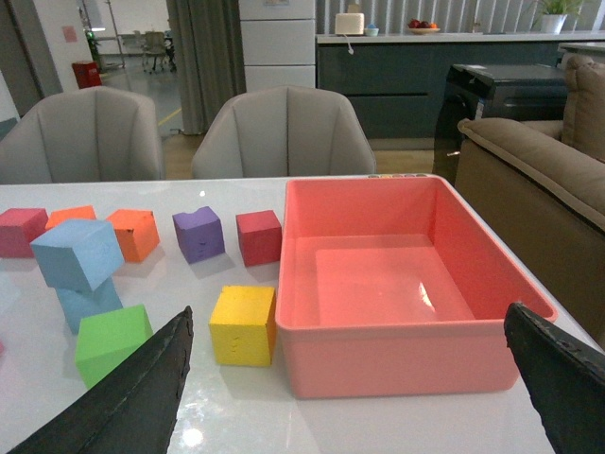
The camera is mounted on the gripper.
How far off is the spot at pixel column 363, row 424 from the spot at pixel column 47, row 338? Report lengths in millimeters. Roughly is fine. 383mm
Along the viewing direction, how far away is the spot at pixel column 85, row 143? Report lengths in millimeters. Roughly is fine. 1071mm
Using depth, how far is the spot at pixel column 84, row 130 from the spot at pixel column 115, row 326? Report lengths in millimeters. Roughly is fine. 899mm
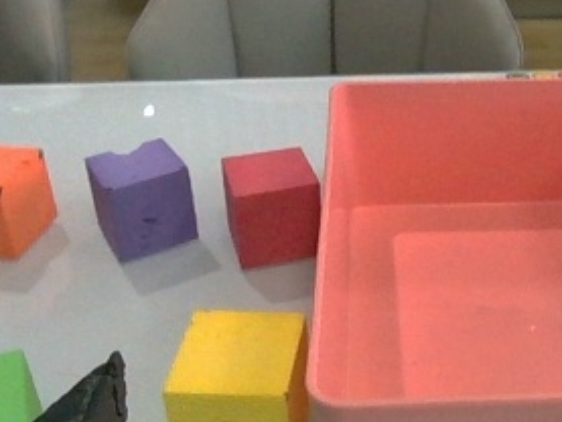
How far off is the spot at pixel column 151, row 177 from the spot at pixel column 47, row 295? Report lengths in millimeters. Roughly is fine. 106mm
Along the viewing direction, how far away is the spot at pixel column 47, row 295? Report lengths in millimeters. Roughly is fine. 571mm
Using depth, how far is the spot at pixel column 500, row 242 from the spot at pixel column 388, row 43? Report lengths in millimeters. Roughly is fine. 520mm
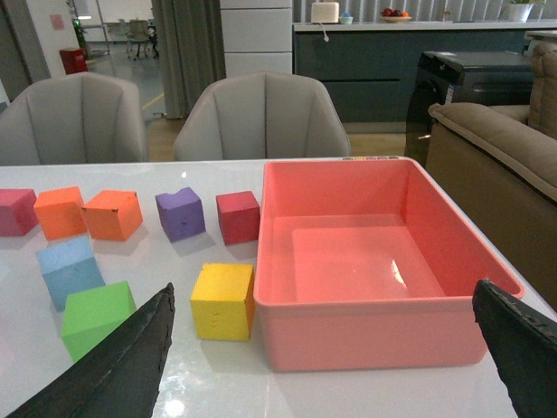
How far off is the spot at pixel column 35, row 309 from the spot at pixel column 92, row 196? Report lengths in millimeters. Roughly is fine. 325mm
Along the viewing direction, how far away is the spot at pixel column 99, row 347? Report lengths in millimeters. Roughly is fine. 75mm
Using depth, how far is the spot at pixel column 230, row 343 from the spot at pixel column 99, row 347? Report lengths in millimeters. Roughly is fine. 352mm
